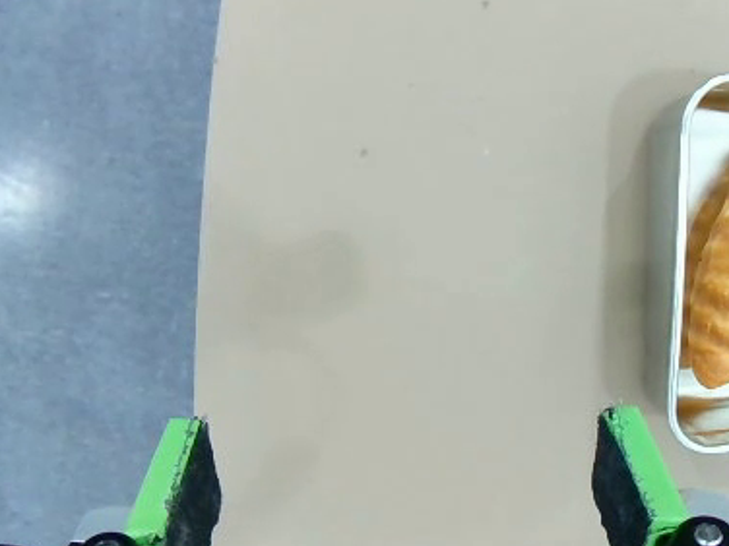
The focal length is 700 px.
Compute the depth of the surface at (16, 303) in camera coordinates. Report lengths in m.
About 1.237 m
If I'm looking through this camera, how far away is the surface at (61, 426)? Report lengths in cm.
About 128.1 cm
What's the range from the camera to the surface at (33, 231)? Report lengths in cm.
About 121.7 cm
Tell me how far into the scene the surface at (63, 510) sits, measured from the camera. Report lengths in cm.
About 131.5 cm
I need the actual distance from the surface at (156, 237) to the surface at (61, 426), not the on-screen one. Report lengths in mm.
About 434 mm
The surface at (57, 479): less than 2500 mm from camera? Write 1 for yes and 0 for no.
1
